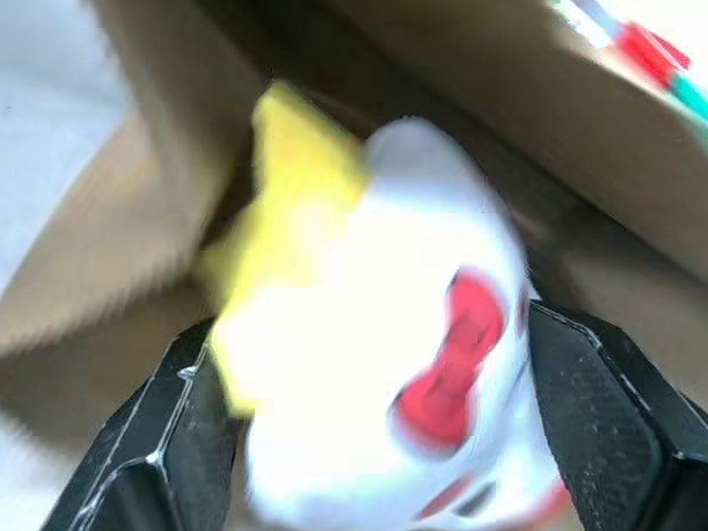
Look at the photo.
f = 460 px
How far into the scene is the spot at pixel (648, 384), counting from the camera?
about 6.7 centimeters

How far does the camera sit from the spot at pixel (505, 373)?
about 8.2 centimeters

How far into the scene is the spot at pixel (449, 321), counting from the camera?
about 7.7 centimeters

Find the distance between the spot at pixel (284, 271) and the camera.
about 7.5 centimeters

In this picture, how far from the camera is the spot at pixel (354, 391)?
about 7.2 centimeters

